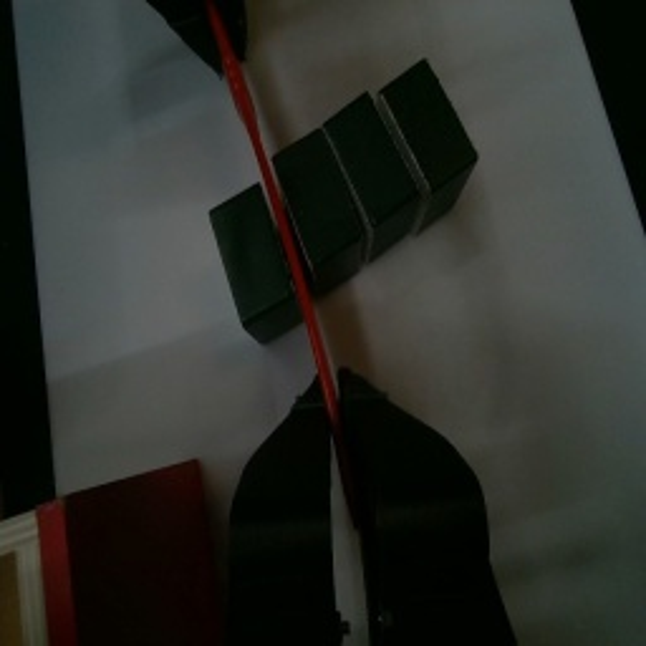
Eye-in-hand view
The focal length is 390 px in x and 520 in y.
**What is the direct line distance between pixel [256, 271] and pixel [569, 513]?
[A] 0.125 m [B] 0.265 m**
A

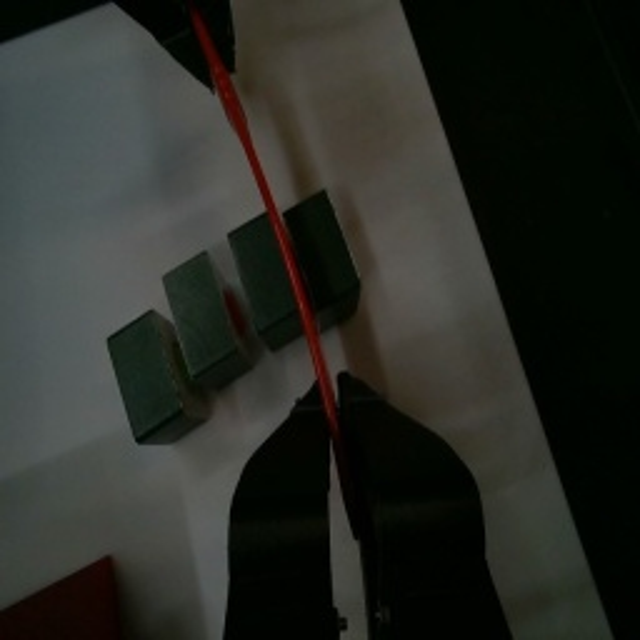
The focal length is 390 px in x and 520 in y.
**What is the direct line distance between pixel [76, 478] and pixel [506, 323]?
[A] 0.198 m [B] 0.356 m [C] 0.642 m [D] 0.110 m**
A

